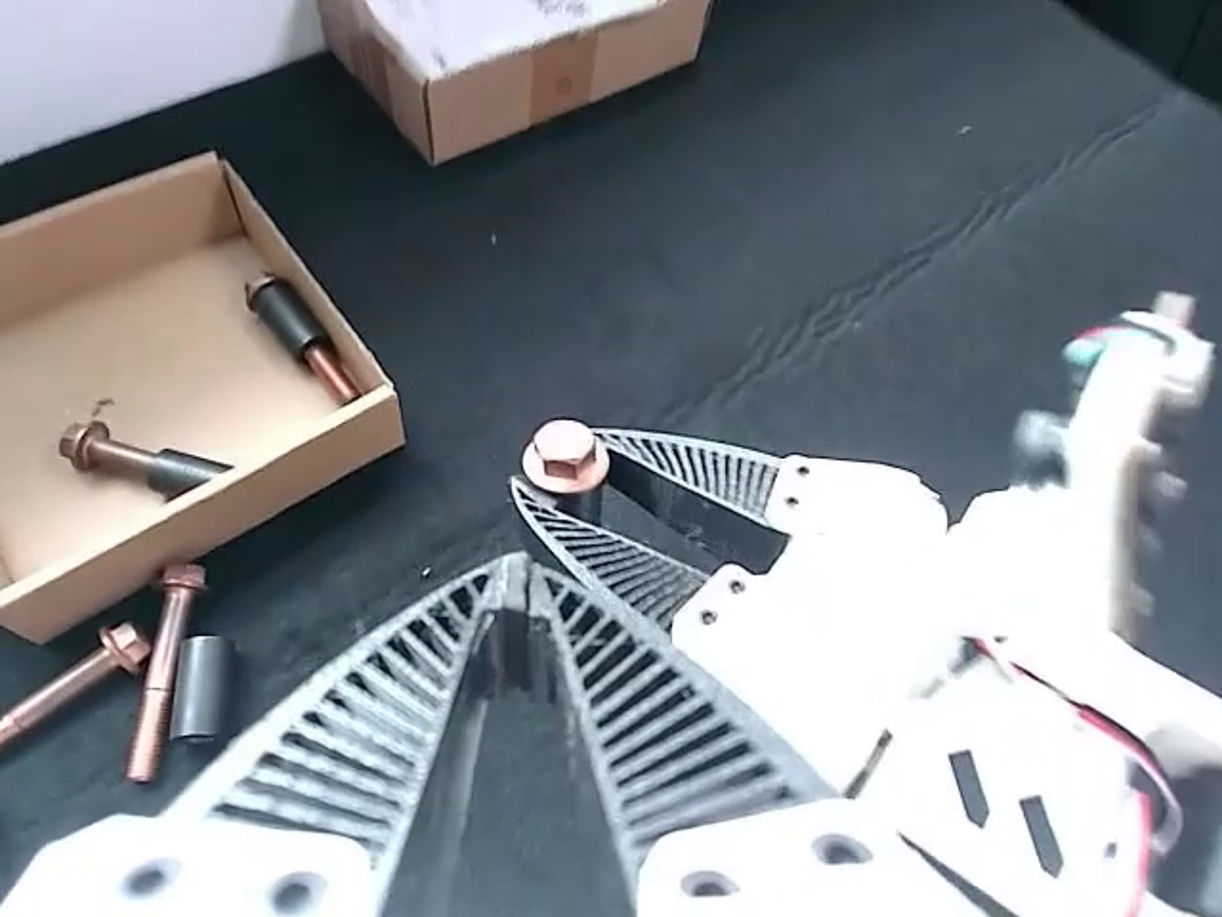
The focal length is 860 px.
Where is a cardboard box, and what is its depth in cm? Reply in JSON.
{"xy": [365, 430], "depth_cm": 35.4}
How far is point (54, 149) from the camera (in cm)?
45.3
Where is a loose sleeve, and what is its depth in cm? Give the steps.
Location: (201, 684)
Endpoints: (197, 744), (210, 634)
Span in pixels = sqrt((210 - 197)^2 + (744 - 634)^2) = 111 px
True span: about 3.9 cm
Depth = focal length * true span / span in pixels = 860 * 3.9 / 111 = 30.2 cm
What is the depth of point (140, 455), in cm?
36.1
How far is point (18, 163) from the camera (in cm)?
44.6
